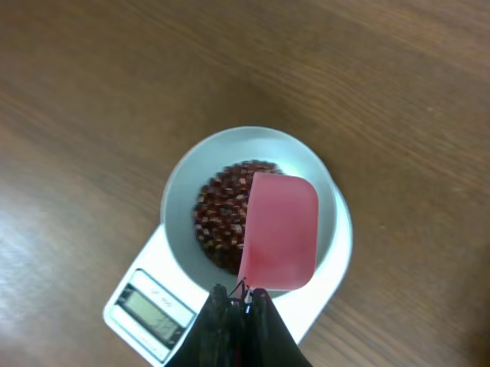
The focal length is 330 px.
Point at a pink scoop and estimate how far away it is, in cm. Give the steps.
Location: (279, 258)
Endpoints: (246, 228), (315, 237)
Span in the image = √((315 - 246)² + (237 - 228)²) = 70 px
Actual span ≈ 2.3 cm
Distance from the camera = focal length · actual span / span in the image = 330 · 2.3 / 70 = 10.8 cm
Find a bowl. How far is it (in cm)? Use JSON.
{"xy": [249, 143], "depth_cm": 24.9}
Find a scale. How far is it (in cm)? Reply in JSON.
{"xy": [158, 299], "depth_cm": 29.0}
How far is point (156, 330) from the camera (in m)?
0.29
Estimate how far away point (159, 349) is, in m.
0.29
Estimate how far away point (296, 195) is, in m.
0.11
